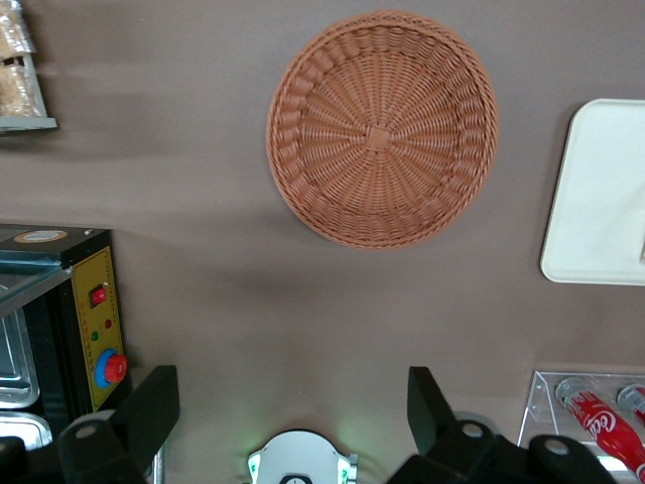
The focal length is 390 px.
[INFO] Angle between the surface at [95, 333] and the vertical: 1°
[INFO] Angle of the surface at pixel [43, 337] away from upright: 77°
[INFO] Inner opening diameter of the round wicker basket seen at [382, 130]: 10.8 inches
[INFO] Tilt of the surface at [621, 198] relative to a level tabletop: 0°
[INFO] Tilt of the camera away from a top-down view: 17°
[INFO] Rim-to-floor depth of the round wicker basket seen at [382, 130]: 1.9 inches
